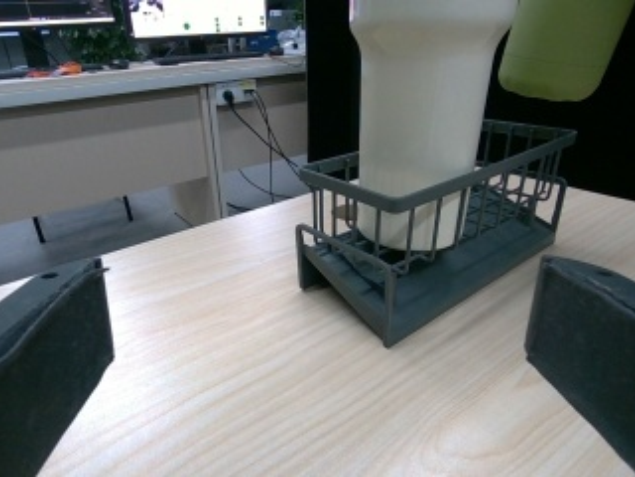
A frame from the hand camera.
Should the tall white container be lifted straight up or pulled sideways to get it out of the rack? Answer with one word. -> Up
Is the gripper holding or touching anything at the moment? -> No, the gripper's jaws are open with nothing between them.
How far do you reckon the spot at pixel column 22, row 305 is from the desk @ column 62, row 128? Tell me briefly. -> I'd say 1.50 metres.
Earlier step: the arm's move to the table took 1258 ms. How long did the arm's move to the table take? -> The arm's move to the table took 1258 ms.
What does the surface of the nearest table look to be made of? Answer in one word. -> Wood
